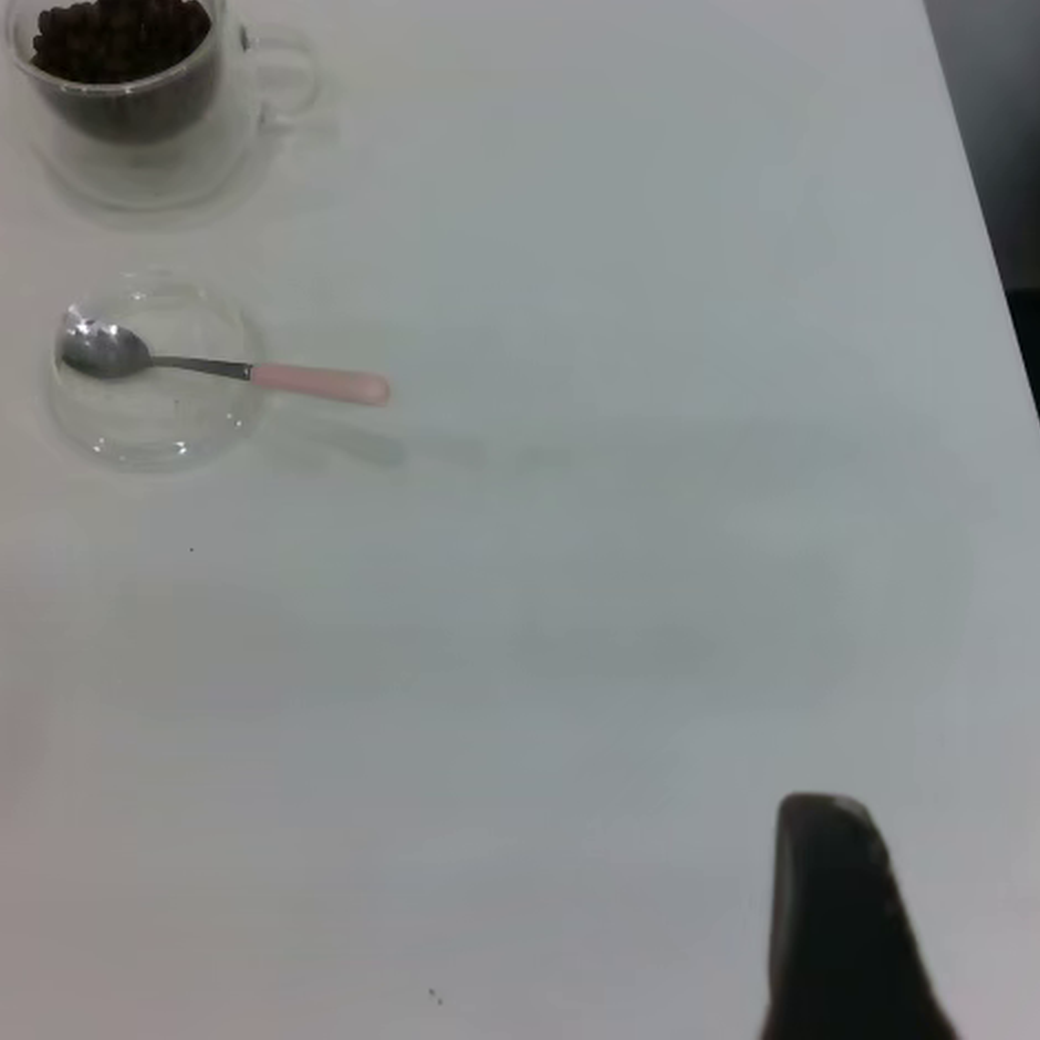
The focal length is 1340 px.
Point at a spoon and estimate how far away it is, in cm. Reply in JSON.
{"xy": [98, 348], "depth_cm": 53.5}
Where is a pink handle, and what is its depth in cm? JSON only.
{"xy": [364, 388], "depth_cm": 52.2}
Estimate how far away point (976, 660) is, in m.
0.49
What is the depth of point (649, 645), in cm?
48.8
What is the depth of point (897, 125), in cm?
61.3
